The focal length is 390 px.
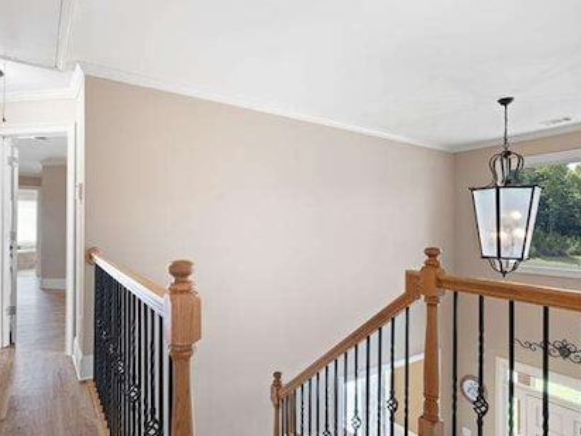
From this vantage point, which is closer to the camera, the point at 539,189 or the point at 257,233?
the point at 539,189

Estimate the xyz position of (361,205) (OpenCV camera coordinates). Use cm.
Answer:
(81, -14, 446)

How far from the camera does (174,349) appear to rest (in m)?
1.11

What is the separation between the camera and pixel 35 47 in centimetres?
241

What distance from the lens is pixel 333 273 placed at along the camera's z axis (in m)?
4.18

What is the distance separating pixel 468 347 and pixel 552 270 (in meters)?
1.51

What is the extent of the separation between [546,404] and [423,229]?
3.93 meters

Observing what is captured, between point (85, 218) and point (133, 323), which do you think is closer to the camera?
point (133, 323)

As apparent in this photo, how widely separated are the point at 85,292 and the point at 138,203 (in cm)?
73

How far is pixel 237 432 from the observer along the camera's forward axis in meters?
3.32

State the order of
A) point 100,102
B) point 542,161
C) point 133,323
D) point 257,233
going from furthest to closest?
1. point 542,161
2. point 257,233
3. point 100,102
4. point 133,323

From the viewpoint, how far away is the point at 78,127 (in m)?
3.05

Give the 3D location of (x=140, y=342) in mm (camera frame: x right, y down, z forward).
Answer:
(-588, 487, 1521)

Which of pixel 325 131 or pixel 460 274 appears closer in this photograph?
pixel 325 131

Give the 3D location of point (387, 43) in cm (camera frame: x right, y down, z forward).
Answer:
(59, -107, 243)

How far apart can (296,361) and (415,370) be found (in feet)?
8.43

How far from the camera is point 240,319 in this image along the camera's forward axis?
11.3 feet

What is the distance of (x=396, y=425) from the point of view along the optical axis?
6.20 metres

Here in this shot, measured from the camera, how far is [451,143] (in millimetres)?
5146

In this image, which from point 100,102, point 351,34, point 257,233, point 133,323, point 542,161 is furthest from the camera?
point 542,161

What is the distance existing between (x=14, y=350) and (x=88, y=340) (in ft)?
4.00

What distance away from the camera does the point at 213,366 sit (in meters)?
3.26

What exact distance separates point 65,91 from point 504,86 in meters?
3.60
